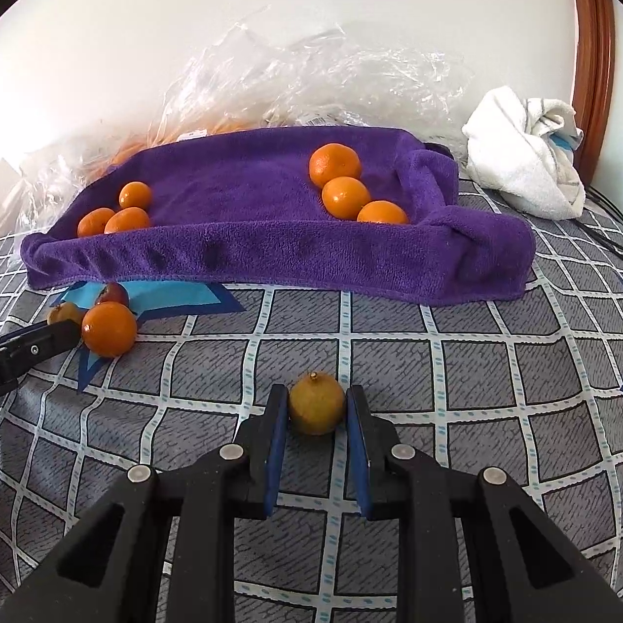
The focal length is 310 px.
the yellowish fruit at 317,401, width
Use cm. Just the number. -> 2.1
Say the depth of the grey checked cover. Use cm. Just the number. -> 12.0
